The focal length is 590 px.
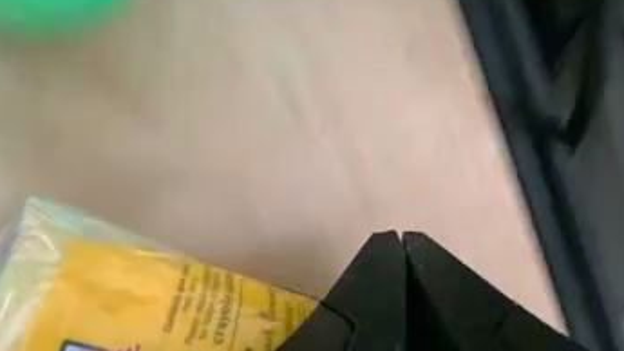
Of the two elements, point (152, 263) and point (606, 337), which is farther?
point (606, 337)

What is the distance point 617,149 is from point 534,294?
1.123ft

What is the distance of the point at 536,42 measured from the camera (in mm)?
144

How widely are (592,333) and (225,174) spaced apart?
0.343 feet

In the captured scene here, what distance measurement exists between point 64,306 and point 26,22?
0.050 metres

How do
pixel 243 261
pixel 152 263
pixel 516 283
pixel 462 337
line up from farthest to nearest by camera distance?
1. pixel 516 283
2. pixel 243 261
3. pixel 152 263
4. pixel 462 337

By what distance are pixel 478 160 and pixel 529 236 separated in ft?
0.078

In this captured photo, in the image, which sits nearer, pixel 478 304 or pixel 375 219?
pixel 478 304

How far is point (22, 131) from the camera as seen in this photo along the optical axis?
0.326ft

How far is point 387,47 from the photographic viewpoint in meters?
0.131

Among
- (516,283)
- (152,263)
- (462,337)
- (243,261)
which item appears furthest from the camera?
(516,283)

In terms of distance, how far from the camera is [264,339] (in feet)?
0.281

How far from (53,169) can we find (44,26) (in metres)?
0.025

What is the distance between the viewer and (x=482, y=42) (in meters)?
0.142

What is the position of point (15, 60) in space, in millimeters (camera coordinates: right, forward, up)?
(-49, 100, 19)

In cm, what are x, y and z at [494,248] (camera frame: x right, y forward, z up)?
(4.4, 13.7, -1.7)

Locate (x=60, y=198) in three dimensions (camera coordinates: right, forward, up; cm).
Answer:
(-4.2, 10.1, -0.4)

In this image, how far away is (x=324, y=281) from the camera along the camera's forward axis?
118mm

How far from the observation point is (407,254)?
3.68 inches

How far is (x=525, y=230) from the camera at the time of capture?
0.142 meters

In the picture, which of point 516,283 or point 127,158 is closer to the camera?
point 127,158

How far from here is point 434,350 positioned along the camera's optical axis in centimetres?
7.6

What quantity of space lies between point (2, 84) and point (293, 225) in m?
0.057
